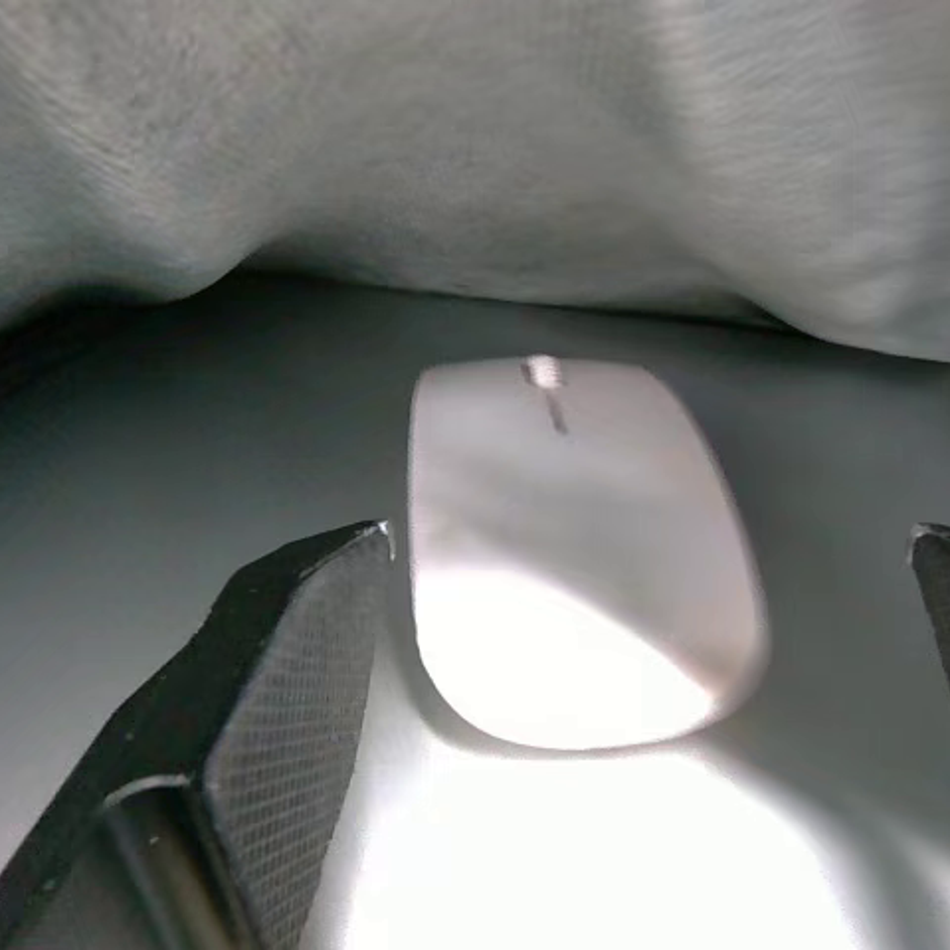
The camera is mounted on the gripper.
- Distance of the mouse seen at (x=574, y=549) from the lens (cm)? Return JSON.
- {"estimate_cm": 12.4}
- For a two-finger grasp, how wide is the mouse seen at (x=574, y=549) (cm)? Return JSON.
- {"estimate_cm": 5.6}
